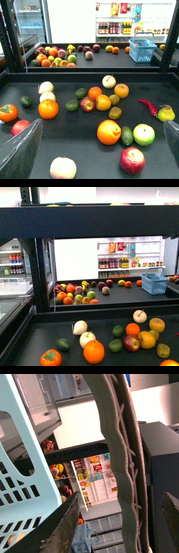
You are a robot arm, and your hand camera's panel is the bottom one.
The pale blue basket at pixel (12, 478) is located 208 mm from the end effector's fingertips.
